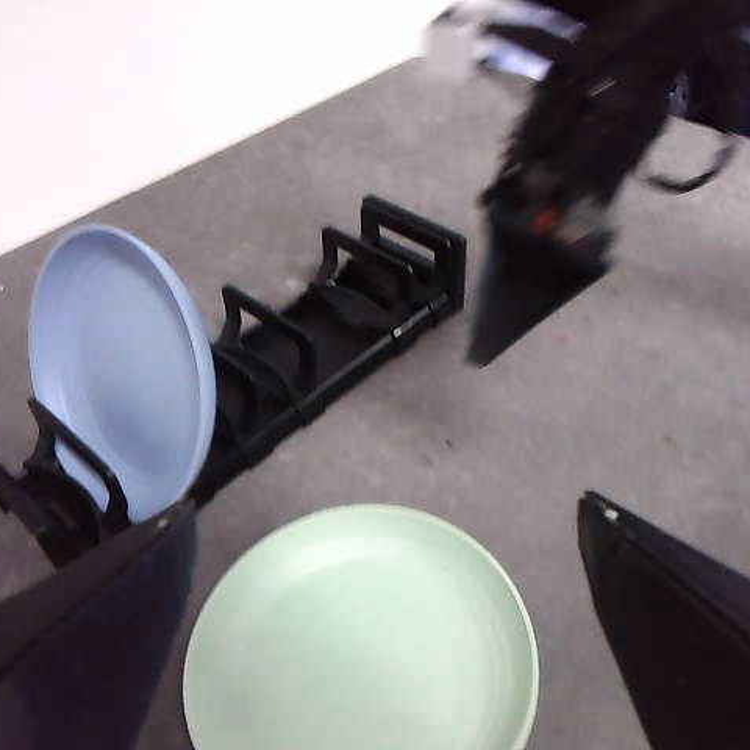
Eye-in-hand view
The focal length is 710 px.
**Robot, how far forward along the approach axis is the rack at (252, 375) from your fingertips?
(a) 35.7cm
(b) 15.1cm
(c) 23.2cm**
(a) 35.7cm

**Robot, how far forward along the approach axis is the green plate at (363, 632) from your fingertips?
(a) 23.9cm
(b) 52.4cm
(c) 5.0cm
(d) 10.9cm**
(a) 23.9cm

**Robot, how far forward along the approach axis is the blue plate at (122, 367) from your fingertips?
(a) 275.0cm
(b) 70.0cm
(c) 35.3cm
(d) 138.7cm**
(c) 35.3cm

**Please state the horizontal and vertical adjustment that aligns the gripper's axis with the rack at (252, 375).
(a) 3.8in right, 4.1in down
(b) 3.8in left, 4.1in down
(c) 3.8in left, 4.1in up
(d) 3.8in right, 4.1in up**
(b) 3.8in left, 4.1in down

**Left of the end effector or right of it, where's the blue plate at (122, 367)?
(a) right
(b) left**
(b) left

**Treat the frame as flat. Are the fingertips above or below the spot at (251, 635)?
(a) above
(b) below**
(a) above

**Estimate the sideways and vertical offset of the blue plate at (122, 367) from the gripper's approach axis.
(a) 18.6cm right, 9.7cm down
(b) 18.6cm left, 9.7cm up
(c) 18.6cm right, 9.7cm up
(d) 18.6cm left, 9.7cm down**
(d) 18.6cm left, 9.7cm down

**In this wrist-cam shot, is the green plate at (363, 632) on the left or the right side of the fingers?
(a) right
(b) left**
(b) left

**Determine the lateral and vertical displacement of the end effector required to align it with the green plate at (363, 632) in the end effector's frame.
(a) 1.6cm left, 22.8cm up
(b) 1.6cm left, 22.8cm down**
(b) 1.6cm left, 22.8cm down

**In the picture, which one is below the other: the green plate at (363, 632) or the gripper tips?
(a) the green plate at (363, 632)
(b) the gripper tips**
(a) the green plate at (363, 632)

